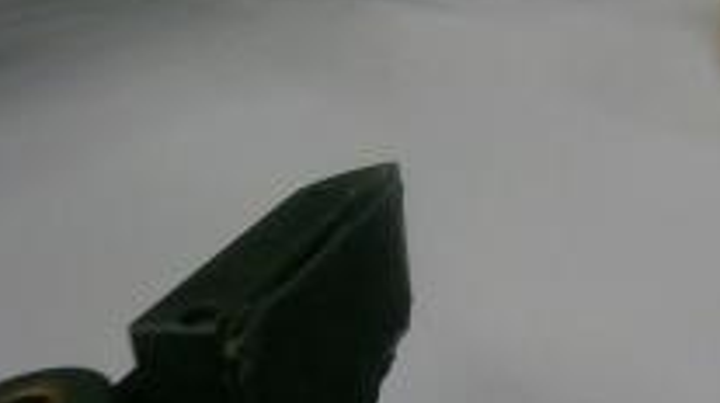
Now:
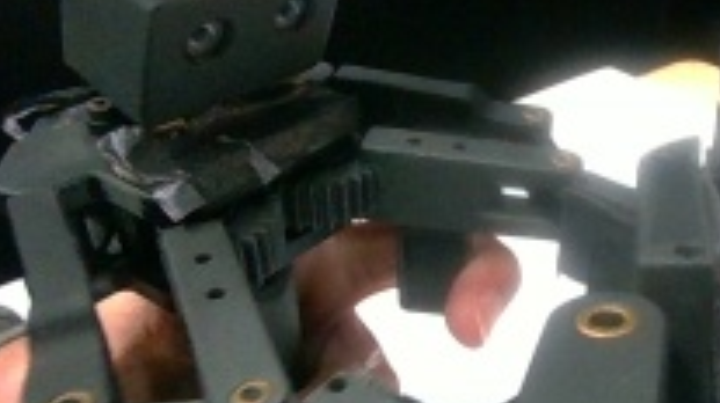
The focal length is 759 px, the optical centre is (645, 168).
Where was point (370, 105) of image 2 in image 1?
moved
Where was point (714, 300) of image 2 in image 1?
on the gripper
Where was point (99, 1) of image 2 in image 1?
out of view
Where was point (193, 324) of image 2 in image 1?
out of view
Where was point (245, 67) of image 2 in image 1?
out of view
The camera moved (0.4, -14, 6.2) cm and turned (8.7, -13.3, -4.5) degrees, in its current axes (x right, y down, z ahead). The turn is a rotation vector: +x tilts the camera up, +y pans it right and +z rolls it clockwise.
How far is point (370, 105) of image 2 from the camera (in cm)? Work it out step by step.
Match in image 1: it moved, so can't triangulate
Depth by eye ≈ 18.2 cm
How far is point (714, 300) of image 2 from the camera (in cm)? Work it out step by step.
Match in image 1: it moves with the camera, so can't triangulate
Depth by eye ≈ 8.0 cm
